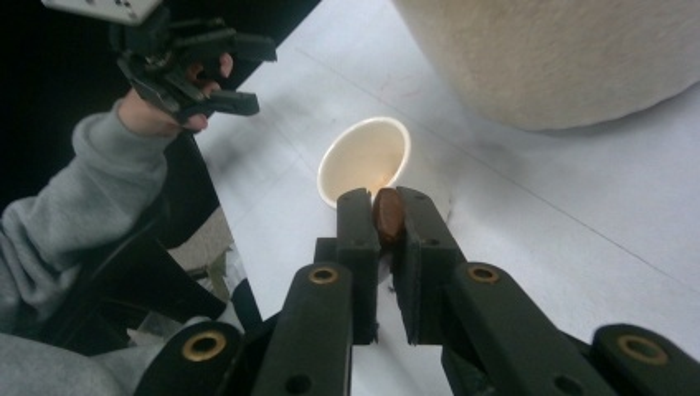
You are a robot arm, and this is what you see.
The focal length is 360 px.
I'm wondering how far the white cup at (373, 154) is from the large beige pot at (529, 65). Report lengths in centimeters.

about 10.6cm

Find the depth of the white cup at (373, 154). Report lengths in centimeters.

about 24.0cm

